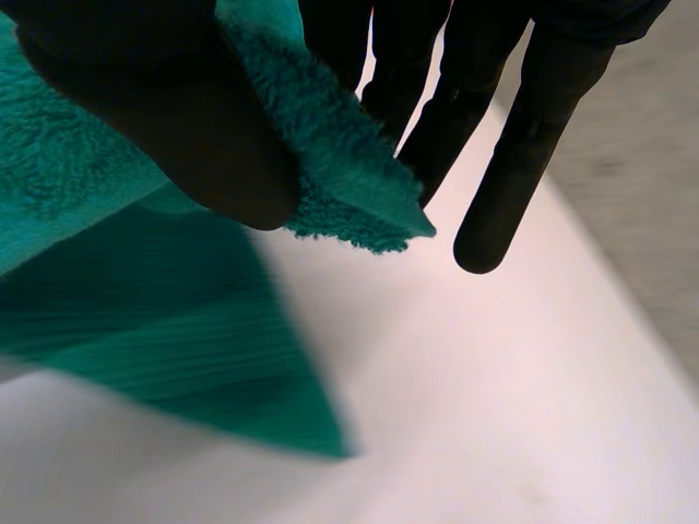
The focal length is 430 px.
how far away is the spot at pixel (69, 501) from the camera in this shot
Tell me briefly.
157 mm from the camera.

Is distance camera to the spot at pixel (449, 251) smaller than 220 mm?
Nope.

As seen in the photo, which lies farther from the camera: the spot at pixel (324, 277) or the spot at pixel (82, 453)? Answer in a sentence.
The spot at pixel (324, 277) is more distant.

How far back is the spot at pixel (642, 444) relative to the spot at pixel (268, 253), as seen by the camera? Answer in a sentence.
It's 140 mm farther away.

